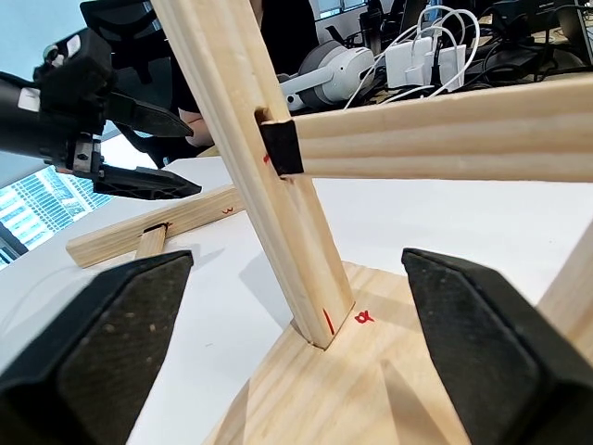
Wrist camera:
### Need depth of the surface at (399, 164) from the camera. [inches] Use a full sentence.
In camera coordinates, the surface at (399, 164) has a depth of 3.7 inches.

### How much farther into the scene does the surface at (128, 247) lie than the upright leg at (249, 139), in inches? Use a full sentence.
Compared with the upright leg at (249, 139), the surface at (128, 247) is farther from the lens by 9.5 inches.

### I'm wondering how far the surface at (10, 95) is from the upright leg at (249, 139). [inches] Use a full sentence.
In the real scene, the upright leg at (249, 139) and the surface at (10, 95) are separated by 7.5 inches, point to point.

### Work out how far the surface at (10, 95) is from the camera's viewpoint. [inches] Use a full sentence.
The surface at (10, 95) appears at a camera distance of 7.2 inches.

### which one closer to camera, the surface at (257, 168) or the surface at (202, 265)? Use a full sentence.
Of the surface at (257, 168) and the surface at (202, 265), the camera is closer to the surface at (257, 168).

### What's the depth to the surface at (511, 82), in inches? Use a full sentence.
In camera coordinates, the surface at (511, 82) has a depth of 17.7 inches.

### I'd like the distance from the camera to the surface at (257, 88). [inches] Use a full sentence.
The surface at (257, 88) appears at a camera distance of 4.8 inches.

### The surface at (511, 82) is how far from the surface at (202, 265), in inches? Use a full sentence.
A straight line from the surface at (202, 265) to the surface at (511, 82) would be 21.6 inches long.

